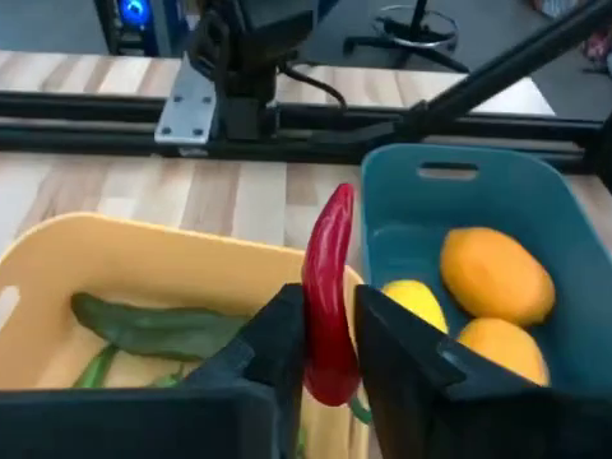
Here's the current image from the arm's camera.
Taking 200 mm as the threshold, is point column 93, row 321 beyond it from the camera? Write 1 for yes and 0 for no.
1

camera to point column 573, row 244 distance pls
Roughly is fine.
273 mm.

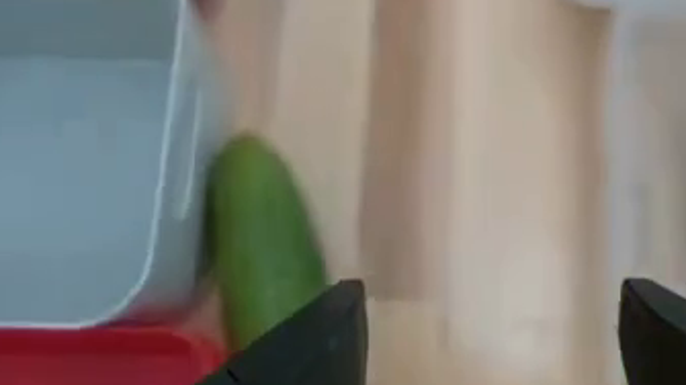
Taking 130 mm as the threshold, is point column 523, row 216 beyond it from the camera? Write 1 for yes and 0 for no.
1

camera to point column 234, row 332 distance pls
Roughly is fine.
260 mm.

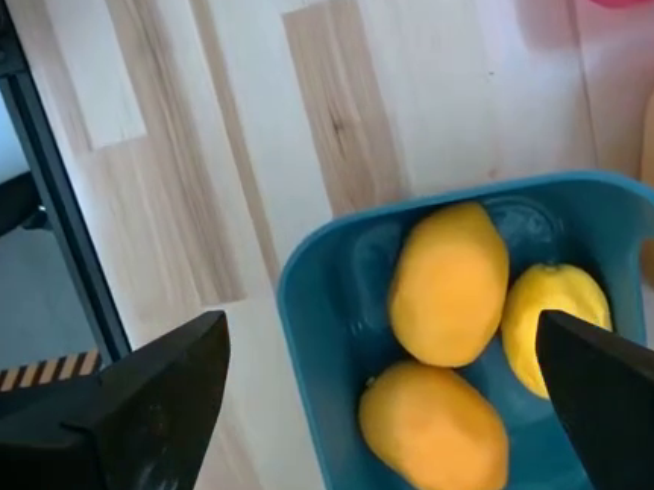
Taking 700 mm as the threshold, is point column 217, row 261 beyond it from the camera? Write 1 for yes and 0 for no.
0

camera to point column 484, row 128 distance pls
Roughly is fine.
238 mm.

